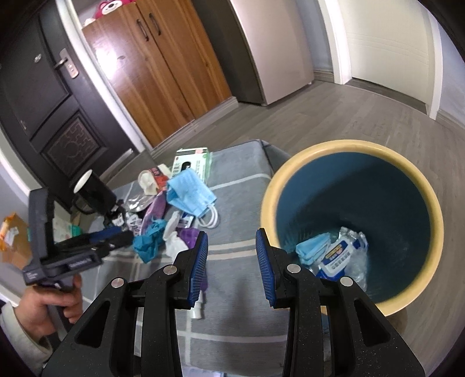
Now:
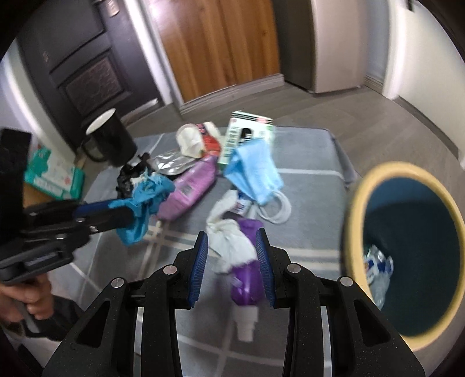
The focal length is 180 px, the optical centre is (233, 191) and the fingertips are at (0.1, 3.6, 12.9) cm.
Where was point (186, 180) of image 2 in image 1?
[150, 212]
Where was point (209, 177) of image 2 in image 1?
[164, 206]
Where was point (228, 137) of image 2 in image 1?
[173, 173]
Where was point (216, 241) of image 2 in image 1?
[169, 249]
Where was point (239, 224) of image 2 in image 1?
[180, 233]
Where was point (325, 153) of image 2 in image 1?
[251, 161]
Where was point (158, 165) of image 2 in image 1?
[129, 206]
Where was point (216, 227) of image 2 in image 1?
[168, 240]
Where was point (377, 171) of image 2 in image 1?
[291, 161]
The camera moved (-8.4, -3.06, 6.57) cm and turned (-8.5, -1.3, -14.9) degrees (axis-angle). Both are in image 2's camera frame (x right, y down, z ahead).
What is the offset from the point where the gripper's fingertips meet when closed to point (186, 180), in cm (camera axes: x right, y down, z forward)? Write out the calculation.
In image 1: (150, 212)
Lens distortion: too large to triangulate
Depth ~ 22.9 cm
Right of the camera = (x - centre x) * depth / focal length = (186 - 233) * 22.9 / 180 = -6.0 cm
Down from the camera = (y - centre y) * depth / focal length = (180 - 191) * 22.9 / 180 = -1.4 cm
Offset = (right, down, depth) - fingertips = (-6.0, -1.4, 22.9) - (0.1, 3.6, 12.9) = (-6.1, -5.0, 10.0) cm
Between the fingers? no
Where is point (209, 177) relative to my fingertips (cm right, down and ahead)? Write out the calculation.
In image 1: (164, 206)
Lens distortion: too large to triangulate
Depth ~ 24.8 cm
Right of the camera = (x - centre x) * depth / focal length = (209 - 233) * 24.8 / 180 = -3.3 cm
Down from the camera = (y - centre y) * depth / focal length = (177 - 191) * 24.8 / 180 = -1.9 cm
Offset = (right, down, depth) - fingertips = (-3.3, -1.9, 24.8) - (0.1, 3.6, 12.9) = (-3.4, -5.5, 11.9) cm
Between the fingers? no
